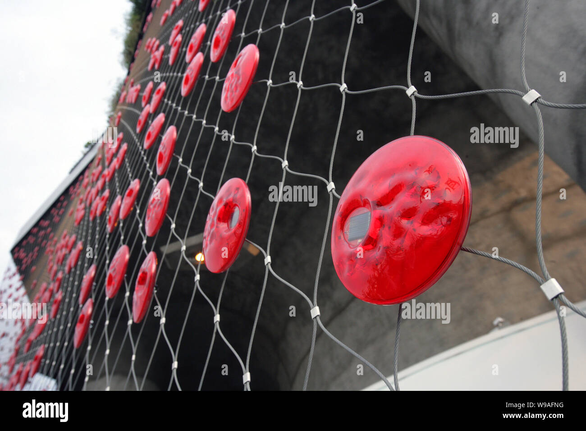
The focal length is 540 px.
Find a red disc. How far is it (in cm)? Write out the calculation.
Position in the image: (400, 220)
Endpoints: (363, 298), (440, 143)
Size in pixels = √((440 - 363)² + (298 - 143)²) = 173 px
Physical size ≈ 15.5 cm
Depth = focal length × physical size / size in pixels = 540 × 15.5 / 173 = 48.4 cm
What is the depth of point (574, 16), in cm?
47.6
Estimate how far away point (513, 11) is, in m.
0.50
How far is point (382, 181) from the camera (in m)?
0.50
